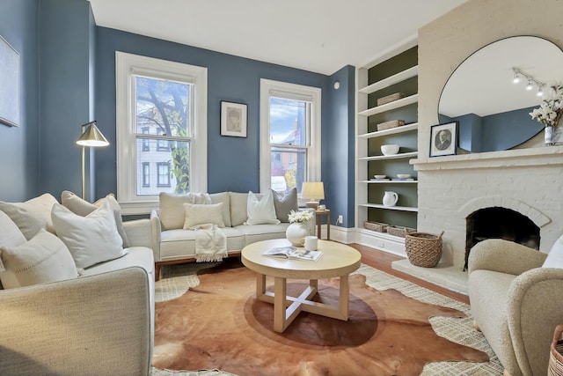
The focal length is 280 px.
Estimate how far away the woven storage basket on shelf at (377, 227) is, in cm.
411.7
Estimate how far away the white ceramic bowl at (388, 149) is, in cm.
391.1
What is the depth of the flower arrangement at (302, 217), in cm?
231.1
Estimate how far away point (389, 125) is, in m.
3.873
